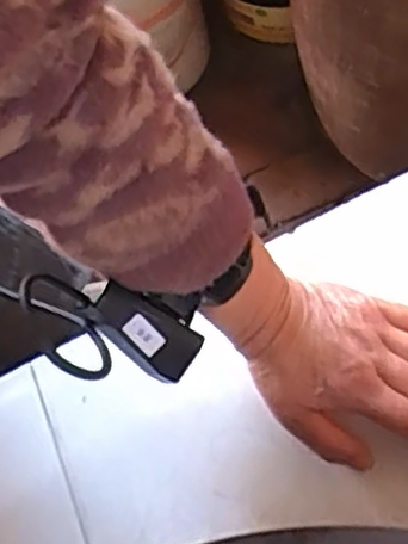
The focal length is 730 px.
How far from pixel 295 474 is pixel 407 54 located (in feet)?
1.497

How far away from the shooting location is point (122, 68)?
0.326 m

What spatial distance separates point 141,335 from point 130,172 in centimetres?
10.9

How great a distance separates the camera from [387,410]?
0.428 m

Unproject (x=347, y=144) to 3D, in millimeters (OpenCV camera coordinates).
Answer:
(201, -176, 1008)

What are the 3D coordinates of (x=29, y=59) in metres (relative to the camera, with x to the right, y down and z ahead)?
(-0.072, -0.087, 0.301)

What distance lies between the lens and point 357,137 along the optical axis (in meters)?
0.954

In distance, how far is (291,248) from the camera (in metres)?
0.509

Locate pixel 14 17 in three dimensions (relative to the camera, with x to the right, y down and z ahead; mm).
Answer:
(-73, -97, 279)

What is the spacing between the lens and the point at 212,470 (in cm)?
47.6

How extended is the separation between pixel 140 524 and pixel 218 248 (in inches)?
7.14

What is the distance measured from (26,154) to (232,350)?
0.203 meters

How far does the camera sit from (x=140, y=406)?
49.5cm

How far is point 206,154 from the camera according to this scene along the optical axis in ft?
1.270

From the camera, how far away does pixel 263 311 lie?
1.473 ft

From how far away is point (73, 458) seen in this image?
49.3cm
